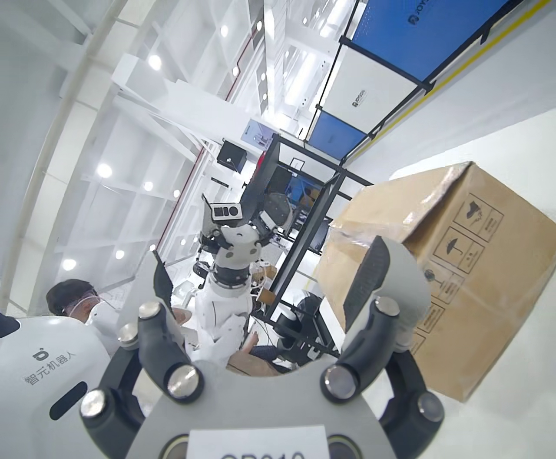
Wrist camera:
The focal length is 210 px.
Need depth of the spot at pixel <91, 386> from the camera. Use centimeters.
Roughly 32.7 cm from the viewpoint.
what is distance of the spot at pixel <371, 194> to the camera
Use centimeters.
Approximately 40.7 cm.
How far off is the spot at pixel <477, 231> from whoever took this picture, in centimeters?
Somewhere near 21.1 cm.
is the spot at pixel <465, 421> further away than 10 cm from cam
yes
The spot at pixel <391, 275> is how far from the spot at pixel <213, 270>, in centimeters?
Somewhere around 29.8 cm.
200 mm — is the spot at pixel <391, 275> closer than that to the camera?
yes
